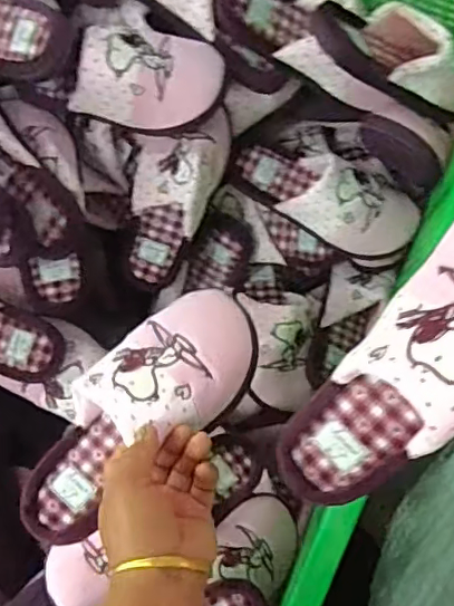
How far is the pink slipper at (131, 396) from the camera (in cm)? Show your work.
Edges: (20, 516), (246, 314)
Actual size parallel to the image plane ~ 24.4 cm
Apparent size = sqrt((246 - 20)**2 + (516 - 314)**2) = 303 px
Focal length ~ 630 px
Distance = focal length * actual size / apparent size = 630 * 24.4 / 303 = 50.7 cm
